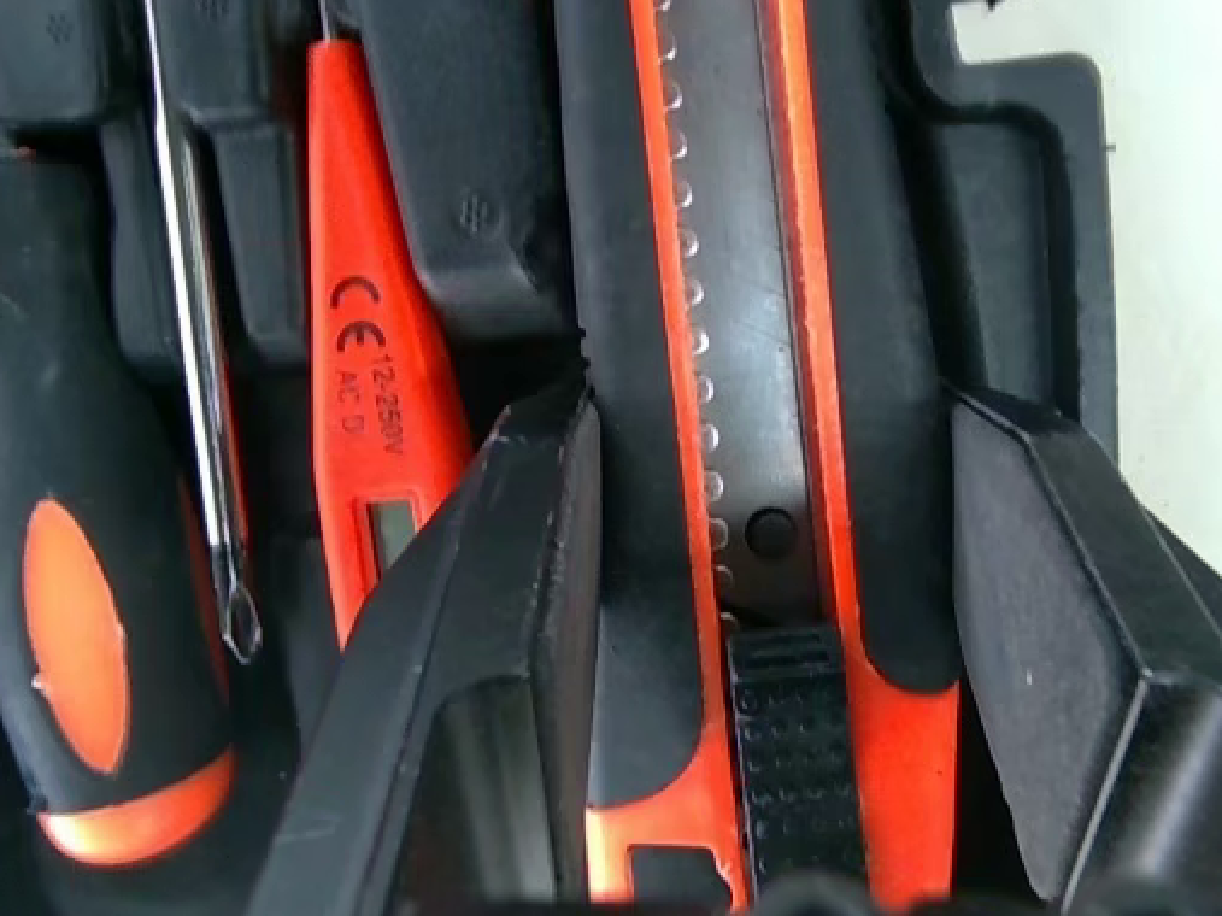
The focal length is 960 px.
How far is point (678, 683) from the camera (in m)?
0.087
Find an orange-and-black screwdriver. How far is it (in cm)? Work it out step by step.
Position in the image: (68, 577)
Edges: (2, 128), (141, 860)
Size in pixels = √((141 - 2)² + (860 - 128)²) = 745 px
Physical size ≈ 8.3 cm
Distance from the camera = focal length · physical size / size in pixels = 960 · 8.3 / 745 = 10.7 cm
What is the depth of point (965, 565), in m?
0.085
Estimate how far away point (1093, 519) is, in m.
0.066
